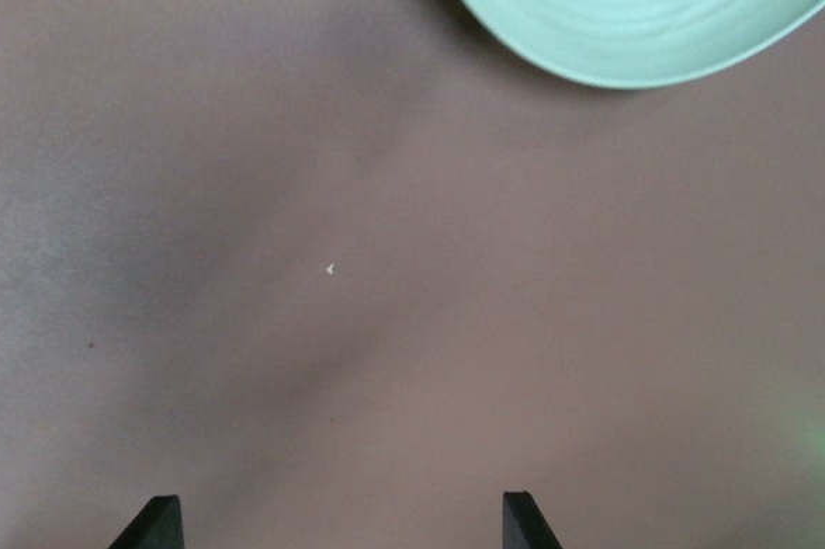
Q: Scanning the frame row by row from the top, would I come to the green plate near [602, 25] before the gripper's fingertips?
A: Yes.
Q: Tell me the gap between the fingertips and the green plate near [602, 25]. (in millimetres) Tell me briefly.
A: The straight-line distance between the gripper tips and the green plate near [602, 25] is 216 mm.
